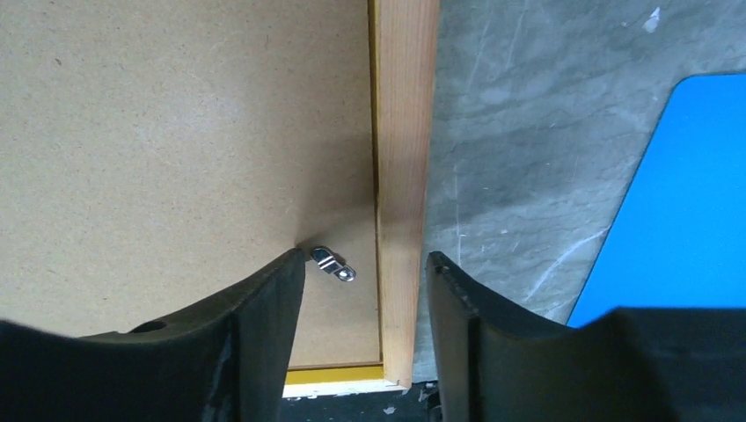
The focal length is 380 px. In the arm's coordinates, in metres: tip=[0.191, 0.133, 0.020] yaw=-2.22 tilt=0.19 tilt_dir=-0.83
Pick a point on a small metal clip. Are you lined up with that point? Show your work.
Small metal clip: pixel (325, 257)
Going straight down, the gripper lands at: (365, 239)
Gap right in the image ≈ -0.017 m
Gap up in the image ≈ -0.007 m
Image right, in the arm's axes = (cos(yaw), sin(yaw)) = (cos(-2.22), sin(-2.22)) = (-0.605, -0.797)
Image up, in the arm's axes = (-sin(yaw), cos(yaw)) = (0.797, -0.605)
Move = gap right × image right + gap up × image up = -0.017 × (-0.605, -0.797) + (-0.007) × (0.797, -0.605) = (0.005, 0.018) m
New position = tip + move = (0.191, 0.133) + (0.005, 0.018) = (0.196, 0.151) m
Distance to move = √(0.005² + 0.018²) = 0.019 m
Lined up (within 0.02 m)? 0.019 < 0.02, so yes
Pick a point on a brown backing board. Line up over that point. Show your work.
Brown backing board: pixel (187, 156)
Going straight down, the gripper lands at: (365, 239)
Gap right in the image ≈ -0.059 m
Gap up in the image ≈ 0.042 m
Image right, in the arm's axes = (cos(yaw), sin(yaw)) = (cos(-2.22), sin(-2.22)) = (-0.605, -0.797)
Image up, in the arm's axes = (-sin(yaw), cos(yaw)) = (0.797, -0.605)
Move = gap right × image right + gap up × image up = -0.059 × (-0.605, -0.797) + 0.042 × (0.797, -0.605) = (0.069, 0.022) m
New position = tip + move = (0.191, 0.133) + (0.069, 0.022) = (0.260, 0.155) m
Distance to move = √(0.069² + 0.022²) = 0.072 m
Already lined up (within 0.02 m)? 0.072 ≥ 0.02, so no
